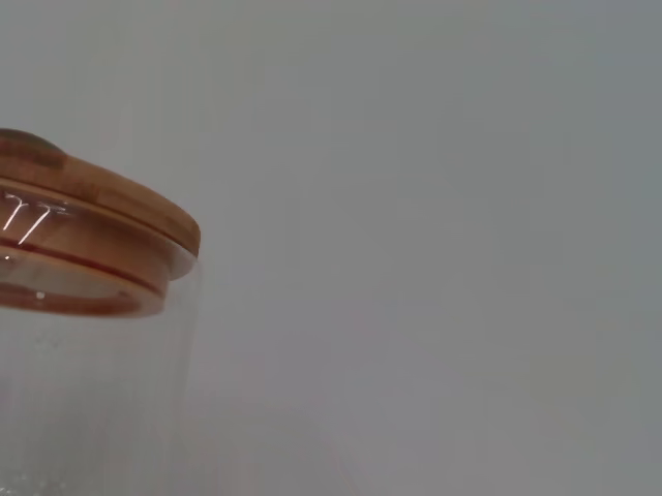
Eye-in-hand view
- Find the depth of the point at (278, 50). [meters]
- Maybe 0.440 m.
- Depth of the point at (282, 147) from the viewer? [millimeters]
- 425 mm.
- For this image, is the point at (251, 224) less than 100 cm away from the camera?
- Yes
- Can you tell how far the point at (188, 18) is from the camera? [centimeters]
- Looks like 44.0 cm.
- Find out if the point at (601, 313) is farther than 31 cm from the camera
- Yes
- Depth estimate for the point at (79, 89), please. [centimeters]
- The camera is 41.3 cm from the point at (79, 89).
